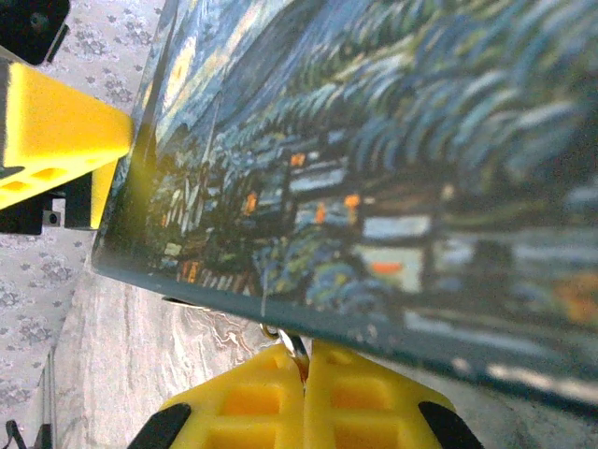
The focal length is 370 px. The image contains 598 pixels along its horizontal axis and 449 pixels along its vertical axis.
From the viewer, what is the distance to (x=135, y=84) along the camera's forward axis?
0.66 metres

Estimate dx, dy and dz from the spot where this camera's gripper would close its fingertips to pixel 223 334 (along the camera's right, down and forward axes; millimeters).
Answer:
(-41, 22, 97)

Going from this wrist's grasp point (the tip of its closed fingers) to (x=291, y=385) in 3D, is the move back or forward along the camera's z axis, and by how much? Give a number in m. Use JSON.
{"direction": "back", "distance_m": 0.024}

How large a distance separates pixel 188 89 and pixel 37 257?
66.3 centimetres

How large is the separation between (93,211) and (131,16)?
616mm

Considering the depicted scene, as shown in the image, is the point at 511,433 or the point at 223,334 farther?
the point at 223,334

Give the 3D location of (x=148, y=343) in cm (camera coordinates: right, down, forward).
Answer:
(-11.6, 9.1, 27.6)

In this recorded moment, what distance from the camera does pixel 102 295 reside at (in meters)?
0.44

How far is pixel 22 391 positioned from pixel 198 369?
638mm

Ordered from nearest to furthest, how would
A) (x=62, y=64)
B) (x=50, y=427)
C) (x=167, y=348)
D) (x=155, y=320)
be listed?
(x=167, y=348) < (x=155, y=320) < (x=50, y=427) < (x=62, y=64)

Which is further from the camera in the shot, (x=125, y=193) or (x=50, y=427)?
(x=50, y=427)

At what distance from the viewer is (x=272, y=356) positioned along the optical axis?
0.08 meters

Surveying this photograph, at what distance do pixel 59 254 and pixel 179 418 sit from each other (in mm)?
690

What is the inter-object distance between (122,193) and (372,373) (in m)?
0.10

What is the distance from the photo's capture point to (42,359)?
2.087 ft

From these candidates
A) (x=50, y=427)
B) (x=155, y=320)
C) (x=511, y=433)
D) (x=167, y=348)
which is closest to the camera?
(x=511, y=433)

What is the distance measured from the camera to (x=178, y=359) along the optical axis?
0.741 feet

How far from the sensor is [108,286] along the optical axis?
16.85 inches

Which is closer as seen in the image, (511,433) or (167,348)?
(511,433)

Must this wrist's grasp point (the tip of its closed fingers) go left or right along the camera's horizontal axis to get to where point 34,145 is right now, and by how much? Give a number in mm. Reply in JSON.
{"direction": "left", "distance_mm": 85}

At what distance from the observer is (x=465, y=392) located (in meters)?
0.09

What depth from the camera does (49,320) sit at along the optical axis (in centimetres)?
63.1

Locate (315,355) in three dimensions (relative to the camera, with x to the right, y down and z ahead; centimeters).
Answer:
(0.3, 3.0, 8.2)

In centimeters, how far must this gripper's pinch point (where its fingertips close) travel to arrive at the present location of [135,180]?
7.6

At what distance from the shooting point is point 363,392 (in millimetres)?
72

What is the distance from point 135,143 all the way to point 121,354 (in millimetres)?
261

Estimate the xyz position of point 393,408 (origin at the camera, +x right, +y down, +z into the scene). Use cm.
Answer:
(1.6, 3.2, 6.3)
